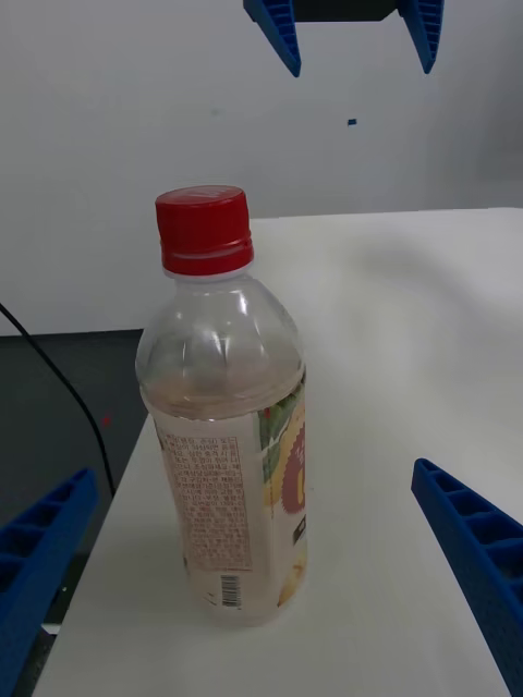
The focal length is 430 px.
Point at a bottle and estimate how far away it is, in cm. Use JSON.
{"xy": [223, 381], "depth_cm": 14.7}
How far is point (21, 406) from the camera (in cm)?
165.5
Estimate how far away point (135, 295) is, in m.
1.927
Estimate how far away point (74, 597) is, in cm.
23.7
